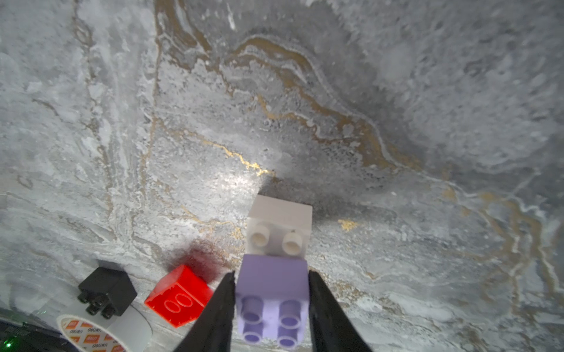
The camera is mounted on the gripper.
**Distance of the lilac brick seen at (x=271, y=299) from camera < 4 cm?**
nope

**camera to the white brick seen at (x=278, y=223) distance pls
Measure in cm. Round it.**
roughly 10 cm

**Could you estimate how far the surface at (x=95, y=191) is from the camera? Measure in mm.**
roughly 140 mm

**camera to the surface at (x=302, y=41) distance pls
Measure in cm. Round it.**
roughly 8 cm

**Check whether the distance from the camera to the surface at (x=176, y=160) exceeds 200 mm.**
nope

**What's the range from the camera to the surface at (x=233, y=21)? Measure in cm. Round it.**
roughly 8 cm

